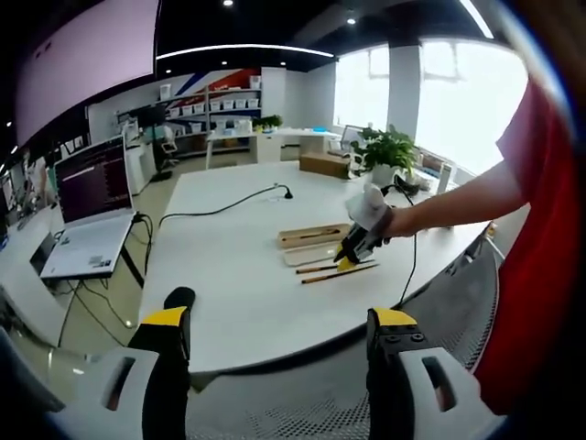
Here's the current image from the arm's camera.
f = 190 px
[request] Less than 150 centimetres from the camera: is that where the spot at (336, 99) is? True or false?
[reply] false
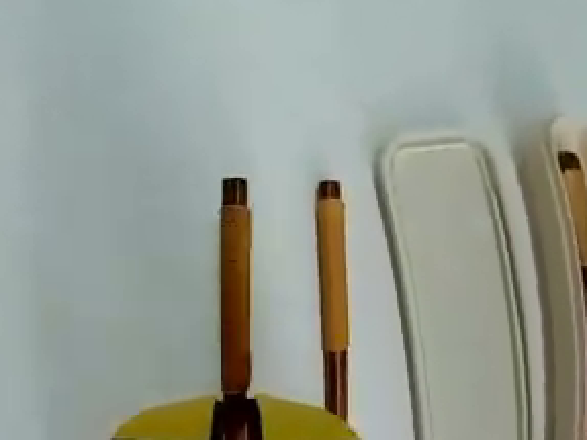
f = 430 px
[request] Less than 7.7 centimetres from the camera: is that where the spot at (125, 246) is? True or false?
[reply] false
